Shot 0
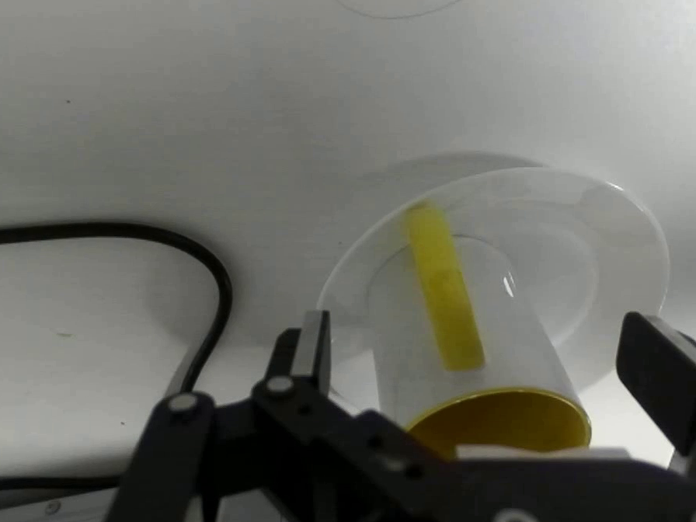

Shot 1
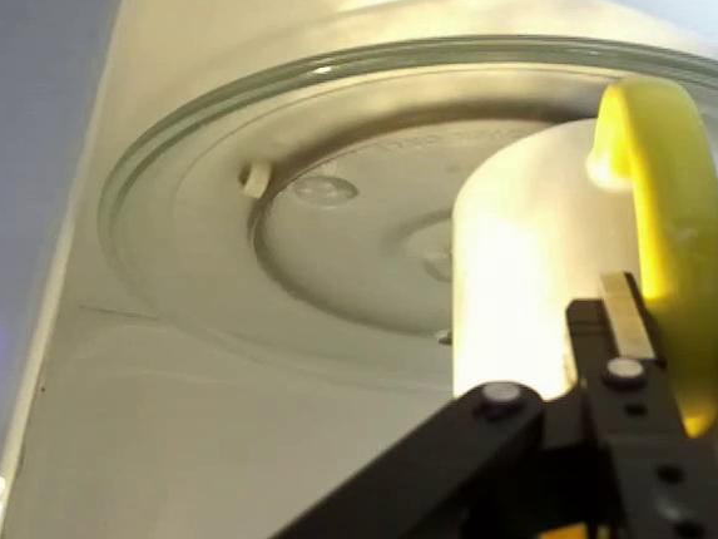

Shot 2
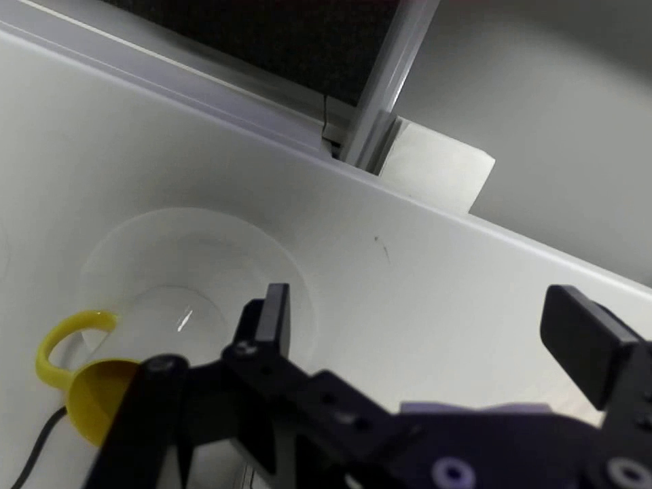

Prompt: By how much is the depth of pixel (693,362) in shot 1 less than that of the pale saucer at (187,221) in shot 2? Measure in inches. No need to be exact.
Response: 8 inches

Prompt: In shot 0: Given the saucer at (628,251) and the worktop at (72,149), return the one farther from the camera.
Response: The saucer

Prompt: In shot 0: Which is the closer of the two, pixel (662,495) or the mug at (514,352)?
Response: Pixel (662,495)

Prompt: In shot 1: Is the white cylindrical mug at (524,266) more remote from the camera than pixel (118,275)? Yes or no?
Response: No

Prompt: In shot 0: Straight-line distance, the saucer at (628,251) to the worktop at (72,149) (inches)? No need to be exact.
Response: 10 inches

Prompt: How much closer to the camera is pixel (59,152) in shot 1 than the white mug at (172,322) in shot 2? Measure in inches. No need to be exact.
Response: 8 inches

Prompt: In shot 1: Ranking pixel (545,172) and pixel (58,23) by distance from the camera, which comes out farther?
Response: Pixel (545,172)

